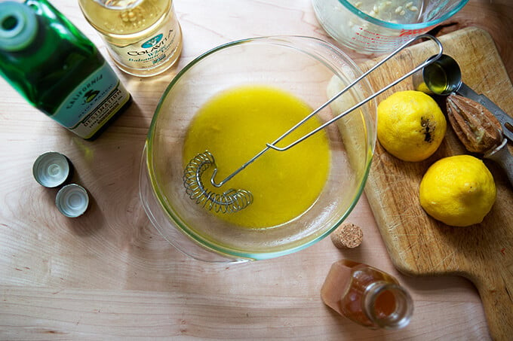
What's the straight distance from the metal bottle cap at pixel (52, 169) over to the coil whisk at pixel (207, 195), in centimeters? Roughly 13.1 centimeters in a straight line.
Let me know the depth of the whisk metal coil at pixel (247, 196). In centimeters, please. It's 39.9 centimeters away.
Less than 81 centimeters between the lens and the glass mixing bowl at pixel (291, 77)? Yes
